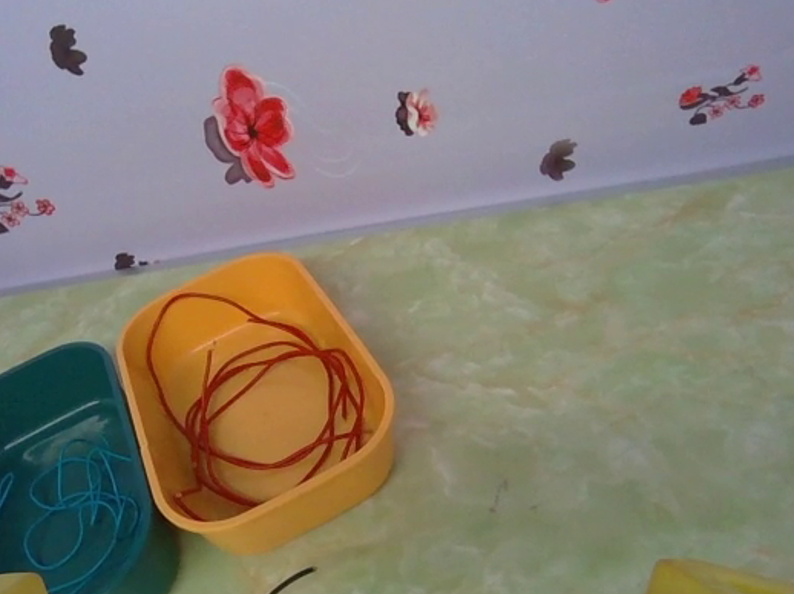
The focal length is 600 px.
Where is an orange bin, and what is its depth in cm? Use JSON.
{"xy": [299, 509], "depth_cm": 36.1}
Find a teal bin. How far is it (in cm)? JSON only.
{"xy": [9, 386], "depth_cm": 49.1}
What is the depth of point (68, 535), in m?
0.441
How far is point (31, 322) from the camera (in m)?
0.650
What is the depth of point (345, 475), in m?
0.355
